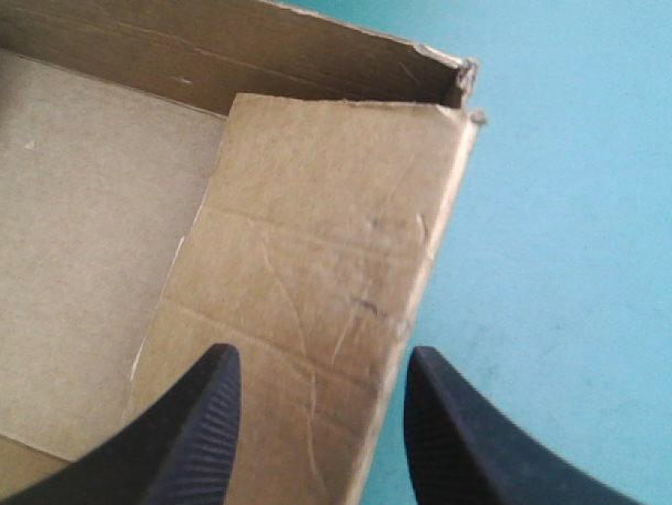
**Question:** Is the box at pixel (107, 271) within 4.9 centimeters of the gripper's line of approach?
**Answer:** no

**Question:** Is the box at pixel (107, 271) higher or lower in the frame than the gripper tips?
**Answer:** higher

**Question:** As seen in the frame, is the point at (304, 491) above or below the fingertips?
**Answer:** below

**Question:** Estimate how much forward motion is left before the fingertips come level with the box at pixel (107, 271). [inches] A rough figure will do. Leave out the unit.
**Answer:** 5

